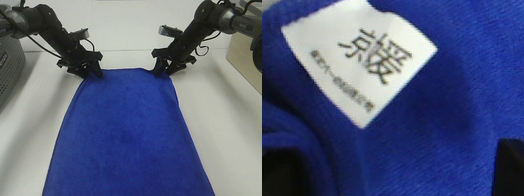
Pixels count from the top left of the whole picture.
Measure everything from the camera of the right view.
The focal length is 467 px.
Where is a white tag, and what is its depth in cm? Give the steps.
Position in the image: (360, 59)
Endpoints: (319, 11), (400, 90)
Size in pixels = sqrt((400 - 319)^2 + (90 - 11)^2) = 113 px
Physical size ≈ 2.9 cm
Depth = focal length * physical size / size in pixels = 467 * 2.9 / 113 = 12.0 cm
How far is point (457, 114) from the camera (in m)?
0.14
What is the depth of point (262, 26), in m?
0.11
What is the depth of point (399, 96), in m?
0.13
